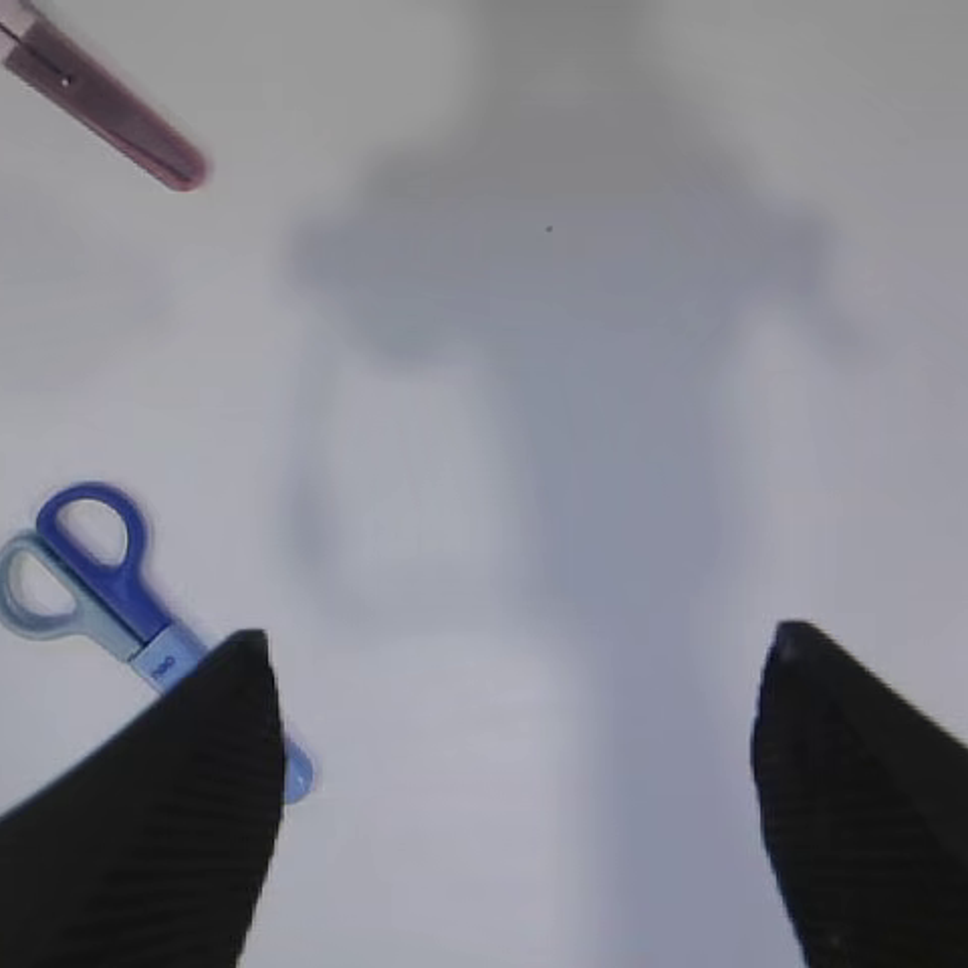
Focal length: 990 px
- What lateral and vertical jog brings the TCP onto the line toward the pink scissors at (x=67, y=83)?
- 137 mm to the left, then 47 mm up
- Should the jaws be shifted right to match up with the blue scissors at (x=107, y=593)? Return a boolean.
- false
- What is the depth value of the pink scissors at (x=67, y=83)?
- 315 mm
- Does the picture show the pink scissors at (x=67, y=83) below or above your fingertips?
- above
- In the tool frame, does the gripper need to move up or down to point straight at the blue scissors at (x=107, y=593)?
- down
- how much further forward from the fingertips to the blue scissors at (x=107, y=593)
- 168 mm
